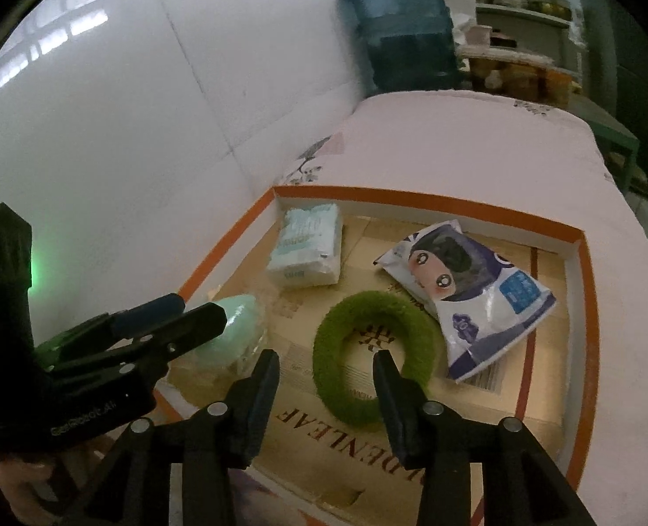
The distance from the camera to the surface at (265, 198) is 27.7cm.
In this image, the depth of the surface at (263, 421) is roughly 8.2cm.
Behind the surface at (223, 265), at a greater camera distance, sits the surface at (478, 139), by 7.6cm.
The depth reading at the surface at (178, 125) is 26.4cm.
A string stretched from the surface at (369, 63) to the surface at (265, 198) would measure 65.6cm.
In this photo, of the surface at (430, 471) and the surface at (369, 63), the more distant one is the surface at (369, 63).
